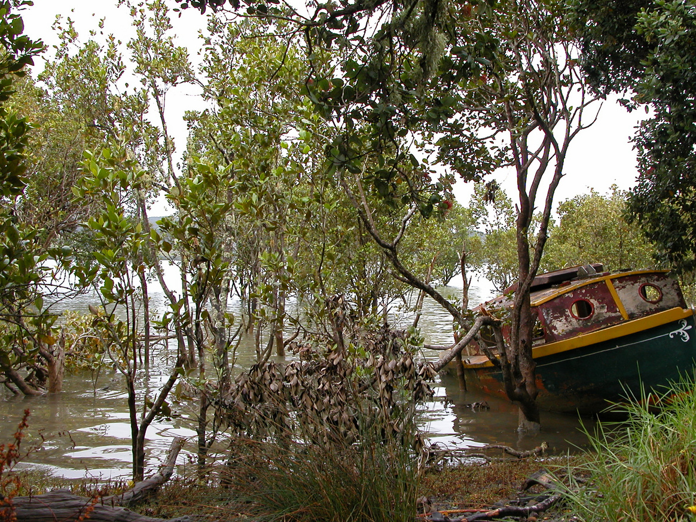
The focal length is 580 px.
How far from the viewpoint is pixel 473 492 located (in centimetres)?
512

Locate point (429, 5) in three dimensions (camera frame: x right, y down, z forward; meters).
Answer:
(0.59, -1.85, 4.20)

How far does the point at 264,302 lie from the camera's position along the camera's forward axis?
6.16 meters

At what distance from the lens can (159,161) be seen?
12627 millimetres

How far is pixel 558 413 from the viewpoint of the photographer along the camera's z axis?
34.1 feet

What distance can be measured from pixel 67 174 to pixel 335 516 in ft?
48.0

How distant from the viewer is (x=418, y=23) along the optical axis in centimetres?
427

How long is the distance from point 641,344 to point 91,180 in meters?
8.23

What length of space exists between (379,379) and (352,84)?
277 centimetres

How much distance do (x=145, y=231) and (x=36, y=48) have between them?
36.3 feet

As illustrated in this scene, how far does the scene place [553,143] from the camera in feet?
26.3

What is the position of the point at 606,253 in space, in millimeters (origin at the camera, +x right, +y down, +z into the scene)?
(9688, -269, 21245)

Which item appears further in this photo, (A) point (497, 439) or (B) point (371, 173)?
(A) point (497, 439)

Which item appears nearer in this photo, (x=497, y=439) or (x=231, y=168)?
(x=231, y=168)

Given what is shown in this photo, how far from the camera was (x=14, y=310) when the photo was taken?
451 centimetres

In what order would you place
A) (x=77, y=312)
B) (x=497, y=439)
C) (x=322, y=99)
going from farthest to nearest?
(x=77, y=312), (x=497, y=439), (x=322, y=99)

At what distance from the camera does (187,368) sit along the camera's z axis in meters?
5.77

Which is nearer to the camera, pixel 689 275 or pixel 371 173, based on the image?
pixel 371 173

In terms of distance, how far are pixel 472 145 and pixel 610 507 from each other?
23.0ft

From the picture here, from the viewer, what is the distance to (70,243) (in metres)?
26.0

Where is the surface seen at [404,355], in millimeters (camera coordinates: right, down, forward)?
(551, 918, 5574)

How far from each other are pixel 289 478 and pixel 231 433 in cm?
171

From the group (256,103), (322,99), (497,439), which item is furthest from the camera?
(497,439)
